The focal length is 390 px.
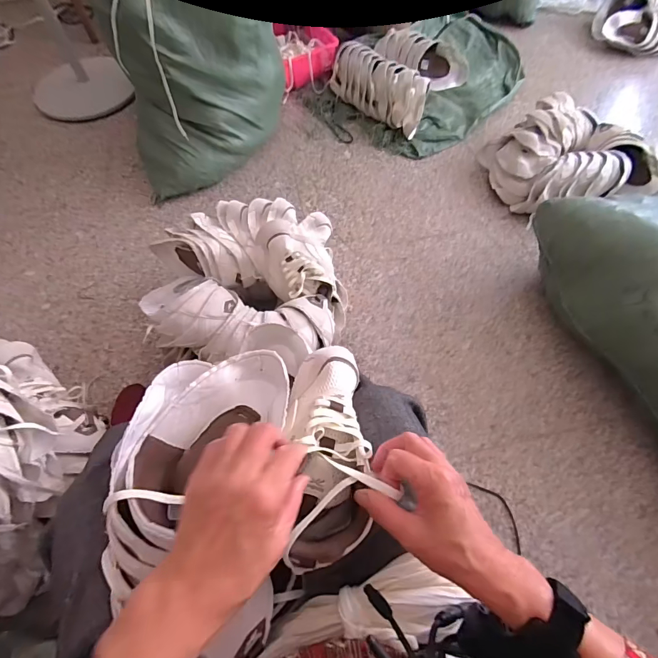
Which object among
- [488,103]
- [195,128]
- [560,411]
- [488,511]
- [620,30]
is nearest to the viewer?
[488,511]

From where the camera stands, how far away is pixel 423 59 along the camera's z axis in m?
1.464

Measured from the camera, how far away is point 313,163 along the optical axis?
4.339 ft

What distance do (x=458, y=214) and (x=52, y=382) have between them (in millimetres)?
1141

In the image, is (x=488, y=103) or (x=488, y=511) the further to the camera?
(x=488, y=103)

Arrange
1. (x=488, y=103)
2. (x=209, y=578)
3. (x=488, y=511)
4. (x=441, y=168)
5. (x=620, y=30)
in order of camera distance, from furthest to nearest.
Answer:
1. (x=620, y=30)
2. (x=488, y=103)
3. (x=441, y=168)
4. (x=488, y=511)
5. (x=209, y=578)

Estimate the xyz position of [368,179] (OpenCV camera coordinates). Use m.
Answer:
(0.130, -0.490, 1.292)

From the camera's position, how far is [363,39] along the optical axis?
1537 mm

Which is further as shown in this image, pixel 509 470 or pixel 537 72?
pixel 537 72

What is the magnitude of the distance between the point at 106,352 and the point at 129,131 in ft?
2.868

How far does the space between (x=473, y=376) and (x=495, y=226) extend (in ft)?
1.693

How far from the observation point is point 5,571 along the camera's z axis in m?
0.646

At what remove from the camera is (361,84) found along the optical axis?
1.398 meters

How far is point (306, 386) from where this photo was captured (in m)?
0.439

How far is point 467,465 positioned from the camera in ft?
2.826

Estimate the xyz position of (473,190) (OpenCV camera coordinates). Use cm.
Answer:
(46.6, -44.6, 126.5)

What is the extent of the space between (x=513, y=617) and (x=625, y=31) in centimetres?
231.3

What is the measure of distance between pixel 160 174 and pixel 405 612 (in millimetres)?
1298

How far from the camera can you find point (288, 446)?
313mm

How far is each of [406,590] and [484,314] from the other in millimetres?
813

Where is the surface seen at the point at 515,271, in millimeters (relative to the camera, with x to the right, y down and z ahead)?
(535, -166, 1127)

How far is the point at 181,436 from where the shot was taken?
16.61 inches

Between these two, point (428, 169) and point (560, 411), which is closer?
point (560, 411)
